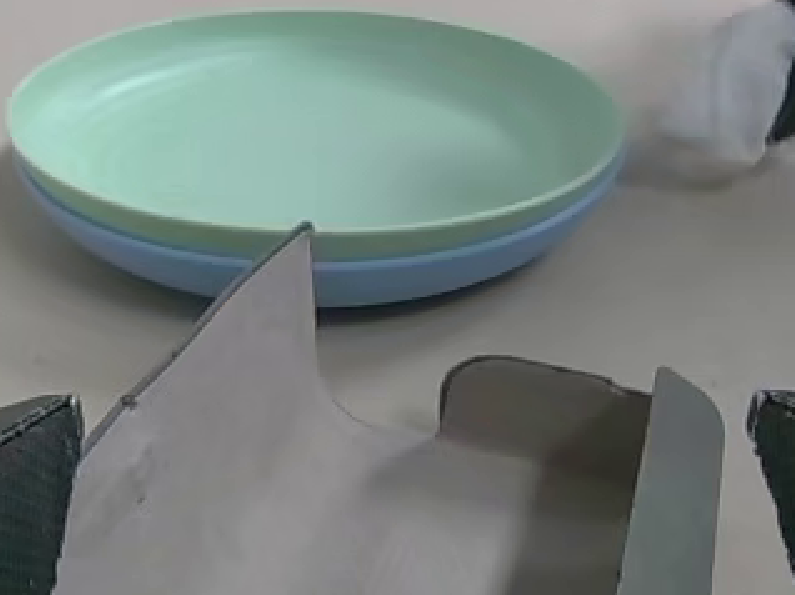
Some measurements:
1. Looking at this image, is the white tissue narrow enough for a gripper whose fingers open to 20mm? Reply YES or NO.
NO.
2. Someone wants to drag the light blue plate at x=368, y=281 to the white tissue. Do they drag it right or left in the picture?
Right.
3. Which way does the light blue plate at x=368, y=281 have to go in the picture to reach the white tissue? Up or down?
Up.
